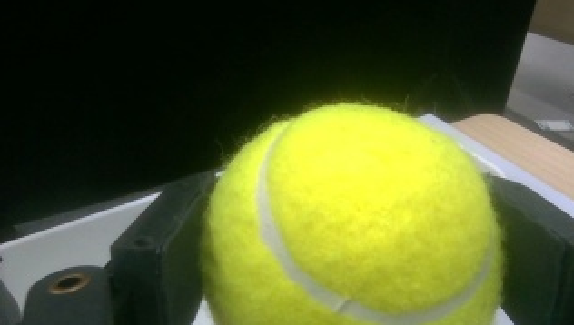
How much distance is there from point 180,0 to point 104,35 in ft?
0.603

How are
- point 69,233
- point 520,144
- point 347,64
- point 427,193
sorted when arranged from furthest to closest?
1. point 347,64
2. point 520,144
3. point 69,233
4. point 427,193

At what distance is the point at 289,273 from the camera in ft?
0.233

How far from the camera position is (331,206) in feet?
0.231

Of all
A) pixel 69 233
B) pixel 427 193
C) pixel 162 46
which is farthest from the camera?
pixel 162 46

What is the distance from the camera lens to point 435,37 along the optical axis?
46.38 inches

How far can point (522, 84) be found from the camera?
1.998m

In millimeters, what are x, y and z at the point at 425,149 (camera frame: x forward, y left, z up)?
(79, -28, 3)

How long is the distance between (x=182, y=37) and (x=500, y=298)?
0.972 metres

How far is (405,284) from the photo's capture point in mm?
69

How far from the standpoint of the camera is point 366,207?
7.0cm

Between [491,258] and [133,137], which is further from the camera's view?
[133,137]

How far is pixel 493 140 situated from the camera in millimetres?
436

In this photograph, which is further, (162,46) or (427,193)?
(162,46)

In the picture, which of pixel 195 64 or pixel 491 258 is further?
pixel 195 64

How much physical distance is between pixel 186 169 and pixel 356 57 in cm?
60.3

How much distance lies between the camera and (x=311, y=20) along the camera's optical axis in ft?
3.382

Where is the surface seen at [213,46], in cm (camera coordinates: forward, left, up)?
(98.9, 17.9, 28.6)

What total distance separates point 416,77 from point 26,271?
1.239m

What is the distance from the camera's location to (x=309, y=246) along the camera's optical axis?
7.0 centimetres

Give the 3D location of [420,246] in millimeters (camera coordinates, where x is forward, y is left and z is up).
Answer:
(70, -24, -15)
